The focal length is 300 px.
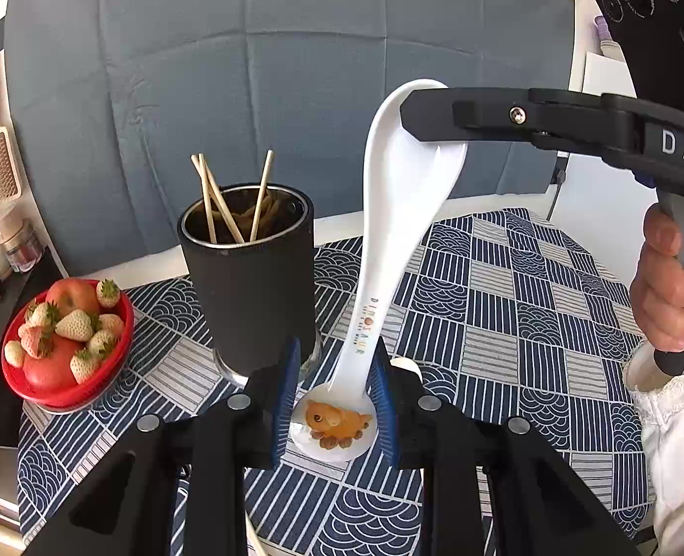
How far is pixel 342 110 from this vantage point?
40.1 centimetres

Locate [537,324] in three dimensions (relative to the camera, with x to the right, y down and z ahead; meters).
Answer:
(0.268, 0.065, 0.349)

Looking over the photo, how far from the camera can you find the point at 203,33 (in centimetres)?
25.7

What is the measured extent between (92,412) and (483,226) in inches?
26.31

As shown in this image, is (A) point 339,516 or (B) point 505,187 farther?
(B) point 505,187

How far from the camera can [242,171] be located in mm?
406

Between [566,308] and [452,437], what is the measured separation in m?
0.444

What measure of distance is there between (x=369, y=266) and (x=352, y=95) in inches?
15.34

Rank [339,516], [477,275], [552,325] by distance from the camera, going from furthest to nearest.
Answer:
[477,275]
[552,325]
[339,516]

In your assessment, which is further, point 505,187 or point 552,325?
point 505,187

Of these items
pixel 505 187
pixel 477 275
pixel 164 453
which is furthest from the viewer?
pixel 505 187

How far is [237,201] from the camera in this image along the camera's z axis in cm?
25.3

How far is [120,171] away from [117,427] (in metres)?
0.335

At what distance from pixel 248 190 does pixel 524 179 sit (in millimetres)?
705

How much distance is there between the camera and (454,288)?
0.400 meters

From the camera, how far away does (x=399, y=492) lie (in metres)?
0.200

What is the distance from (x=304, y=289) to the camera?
0.241 m

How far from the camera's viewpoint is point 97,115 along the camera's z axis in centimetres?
26.1

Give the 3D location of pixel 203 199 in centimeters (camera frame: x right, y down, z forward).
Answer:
(-11.5, -6.5, 22.7)

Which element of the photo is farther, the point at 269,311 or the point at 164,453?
the point at 269,311

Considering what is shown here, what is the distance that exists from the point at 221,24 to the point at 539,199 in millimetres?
873

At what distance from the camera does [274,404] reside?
0.265 feet

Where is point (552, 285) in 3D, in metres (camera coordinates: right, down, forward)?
(0.347, 0.015, 0.411)
